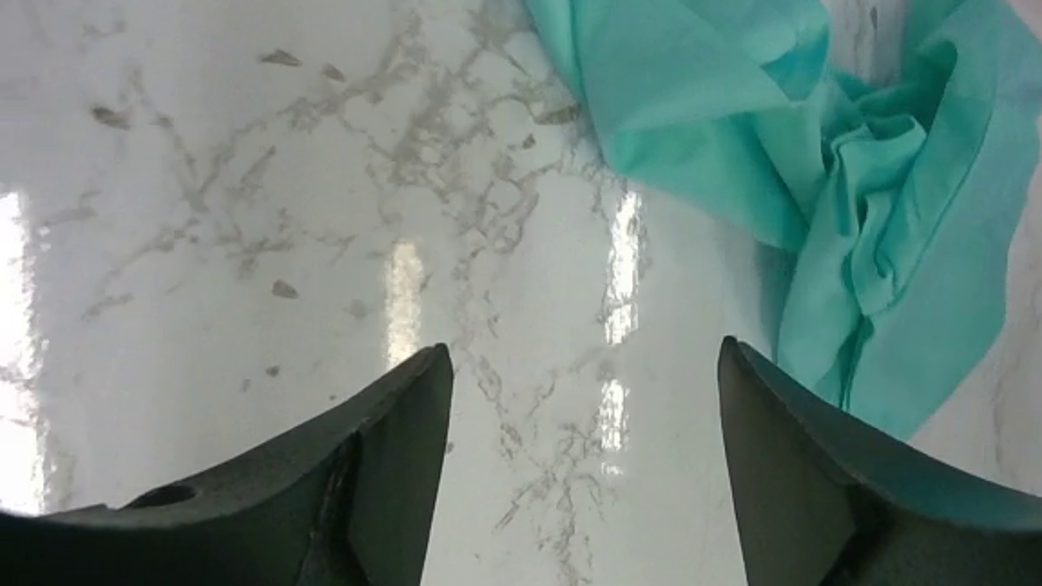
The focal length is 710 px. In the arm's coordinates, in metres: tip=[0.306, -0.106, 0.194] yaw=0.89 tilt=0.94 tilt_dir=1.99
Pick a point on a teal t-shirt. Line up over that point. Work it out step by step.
Teal t-shirt: at (725, 71)
Where the gripper would land: (362, 287)
Offset right in the picture ≈ 0.138 m
Offset up in the picture ≈ 0.092 m
Picture right, in the arm's axes = (cos(yaw), sin(yaw)) = (cos(0.89), sin(0.89)) = (0.629, 0.777)
Picture up, in the arm's axes = (-sin(yaw), cos(yaw)) = (-0.777, 0.629)
Move = offset right × picture right + offset up × picture up = 0.138 × (0.629, 0.777) + 0.092 × (-0.777, 0.629) = (0.015, 0.165) m
New position = tip + move = (0.306, -0.106) + (0.015, 0.165) = (0.321, 0.059) m
Distance to move = √(0.015² + 0.165²) = 0.166 m
Lined up already (within 0.02 m)? 0.166 ≥ 0.02, so no
